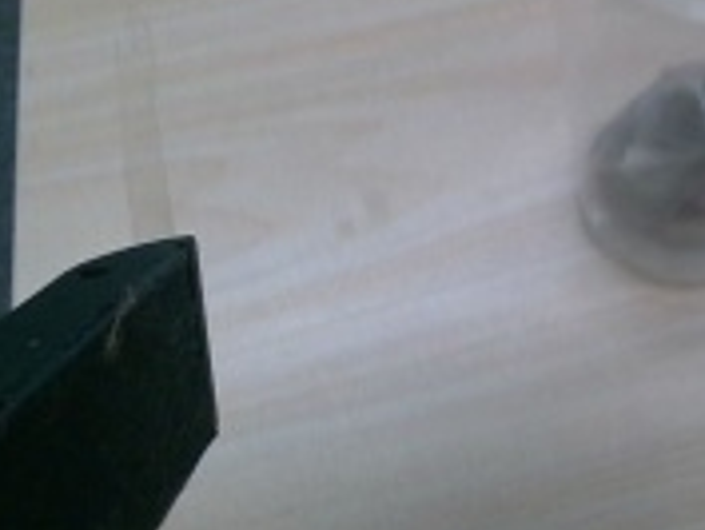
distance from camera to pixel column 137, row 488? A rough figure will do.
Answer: 9 centimeters
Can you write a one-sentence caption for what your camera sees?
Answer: A blurry, greyish, see-through rounded object sits at the right edge of a light wood-grained surface, with a dark gripper finger at the lower left.
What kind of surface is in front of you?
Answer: A pale, wood-grained surface
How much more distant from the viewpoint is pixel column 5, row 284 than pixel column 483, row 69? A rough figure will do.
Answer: 79 centimeters
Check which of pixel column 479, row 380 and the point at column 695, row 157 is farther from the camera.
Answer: Pixel column 479, row 380
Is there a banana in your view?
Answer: No
